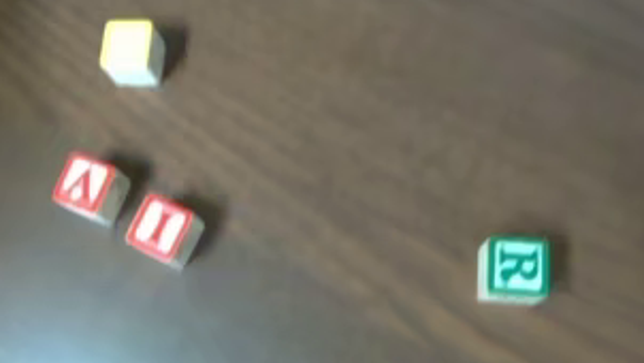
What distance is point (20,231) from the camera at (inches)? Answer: 16.4 inches
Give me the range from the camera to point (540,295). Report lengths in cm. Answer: 35.7 centimetres
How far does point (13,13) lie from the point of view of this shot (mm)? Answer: 458 millimetres
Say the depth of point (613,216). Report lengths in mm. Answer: 396 millimetres
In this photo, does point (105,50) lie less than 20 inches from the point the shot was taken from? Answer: yes
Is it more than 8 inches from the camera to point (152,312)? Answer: yes
